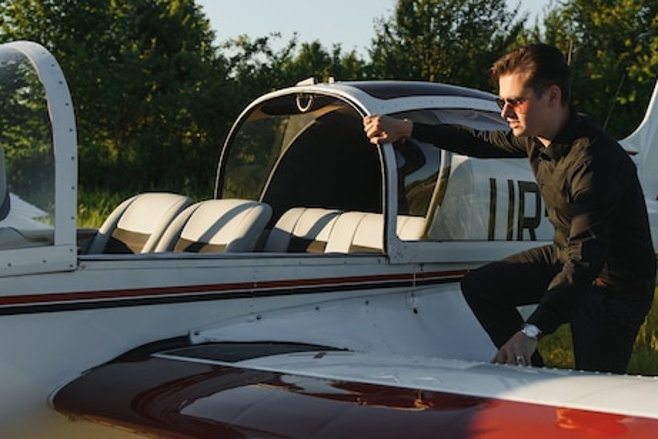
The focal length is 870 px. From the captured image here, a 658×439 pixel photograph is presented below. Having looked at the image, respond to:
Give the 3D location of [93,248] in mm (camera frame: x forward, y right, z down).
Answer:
(4424, -1200, 149)

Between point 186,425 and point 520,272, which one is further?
point 520,272

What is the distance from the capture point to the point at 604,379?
8.95ft

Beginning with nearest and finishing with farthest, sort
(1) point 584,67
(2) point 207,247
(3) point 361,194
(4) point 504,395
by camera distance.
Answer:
(4) point 504,395 < (2) point 207,247 < (3) point 361,194 < (1) point 584,67

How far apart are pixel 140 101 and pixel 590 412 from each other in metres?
13.9

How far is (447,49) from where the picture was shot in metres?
21.9

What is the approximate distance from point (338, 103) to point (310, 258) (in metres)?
1.27

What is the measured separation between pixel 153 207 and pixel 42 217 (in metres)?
1.38

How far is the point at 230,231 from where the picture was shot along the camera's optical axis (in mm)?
3957

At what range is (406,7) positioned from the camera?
22.4m

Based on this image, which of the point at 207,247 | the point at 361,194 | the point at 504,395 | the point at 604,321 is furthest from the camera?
the point at 361,194

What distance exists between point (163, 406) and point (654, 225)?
3.63 metres

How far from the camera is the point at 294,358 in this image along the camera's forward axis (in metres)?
3.30

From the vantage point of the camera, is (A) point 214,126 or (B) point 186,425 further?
(A) point 214,126

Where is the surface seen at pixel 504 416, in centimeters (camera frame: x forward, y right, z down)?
(234, 48, 54)

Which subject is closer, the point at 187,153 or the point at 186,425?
the point at 186,425

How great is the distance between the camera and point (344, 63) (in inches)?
941

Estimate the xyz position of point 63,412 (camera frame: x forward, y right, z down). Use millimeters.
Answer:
(2951, -903, 658)

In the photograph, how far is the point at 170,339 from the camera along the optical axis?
3.40m

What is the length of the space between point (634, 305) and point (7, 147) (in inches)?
93.7

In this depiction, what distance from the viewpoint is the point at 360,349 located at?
3.90m

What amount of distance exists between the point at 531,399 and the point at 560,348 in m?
4.47

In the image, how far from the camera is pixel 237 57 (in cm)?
1860
